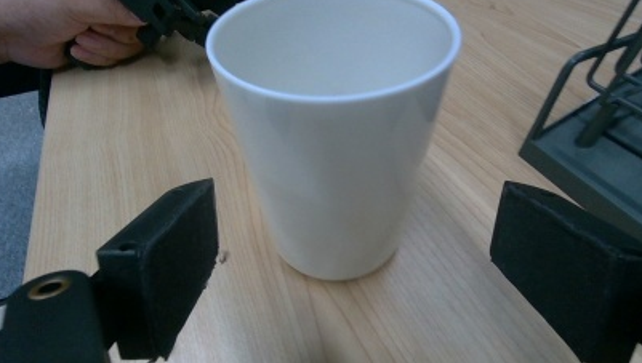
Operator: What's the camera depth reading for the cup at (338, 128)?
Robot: 9 cm.
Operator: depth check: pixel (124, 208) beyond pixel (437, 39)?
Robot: Yes.
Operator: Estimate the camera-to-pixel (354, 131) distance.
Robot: 9 cm.
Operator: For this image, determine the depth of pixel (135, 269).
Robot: 6 cm.
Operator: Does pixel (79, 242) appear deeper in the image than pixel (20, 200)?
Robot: No.
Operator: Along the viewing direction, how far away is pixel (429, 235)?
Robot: 17 cm.
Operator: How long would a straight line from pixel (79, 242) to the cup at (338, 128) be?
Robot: 17 cm.
